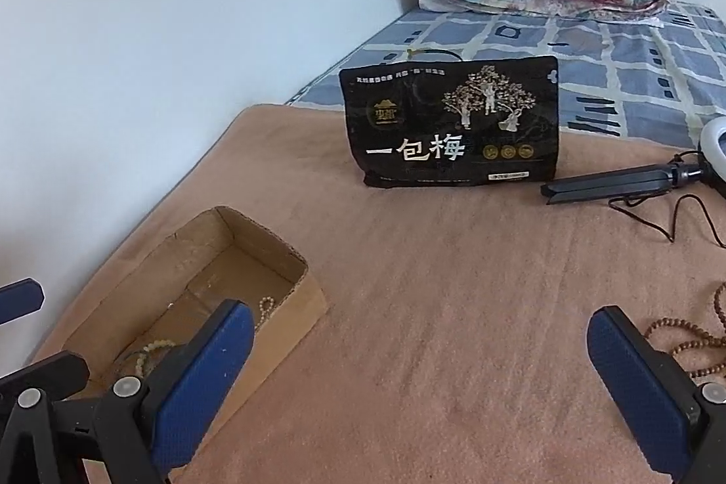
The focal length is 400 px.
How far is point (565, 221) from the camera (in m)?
0.410
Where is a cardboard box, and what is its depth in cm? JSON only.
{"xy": [222, 255], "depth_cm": 41.6}
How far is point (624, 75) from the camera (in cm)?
68.8
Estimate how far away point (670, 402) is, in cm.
6.1
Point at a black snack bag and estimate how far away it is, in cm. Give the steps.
Position in the image: (422, 121)
Edges: (347, 125), (557, 118)
Size in the image = √((557 − 347)² + (125 − 118)²) = 210 px
Actual size ≈ 23.3 cm
Depth = focal length × actual size / size in the image = 400 × 23.3 / 210 = 44.4 cm
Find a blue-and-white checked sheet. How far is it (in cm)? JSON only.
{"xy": [652, 83], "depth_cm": 65.7}
